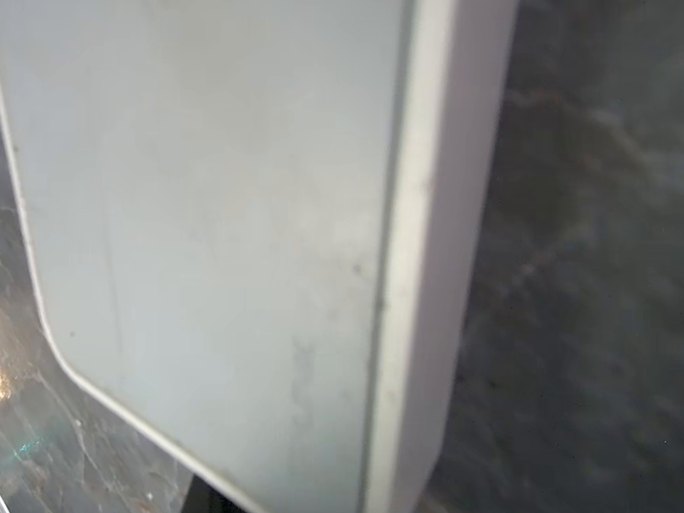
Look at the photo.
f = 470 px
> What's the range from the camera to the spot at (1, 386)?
About 6.6 in.
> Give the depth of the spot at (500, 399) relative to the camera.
About 2.7 in.
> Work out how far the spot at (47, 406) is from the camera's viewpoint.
About 5.9 in.
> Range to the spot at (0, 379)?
About 6.6 in.
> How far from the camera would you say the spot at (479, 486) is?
About 3.0 in.
